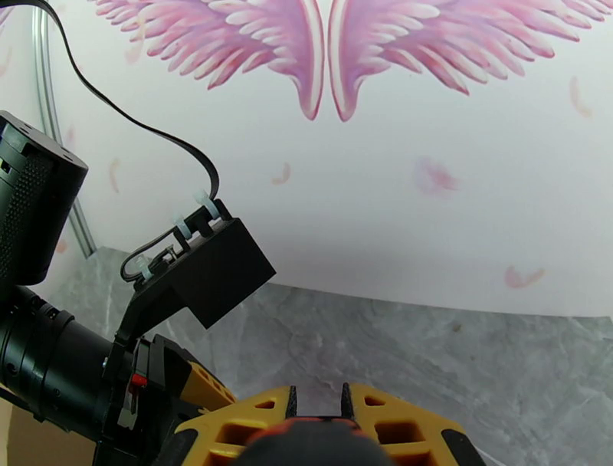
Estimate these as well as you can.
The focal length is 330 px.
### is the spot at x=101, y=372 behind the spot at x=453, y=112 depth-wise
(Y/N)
N

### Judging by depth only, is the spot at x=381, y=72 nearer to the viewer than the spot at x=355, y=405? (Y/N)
N

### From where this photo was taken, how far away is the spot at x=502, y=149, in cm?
32.3 cm

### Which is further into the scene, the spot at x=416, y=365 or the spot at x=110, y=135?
The spot at x=110, y=135

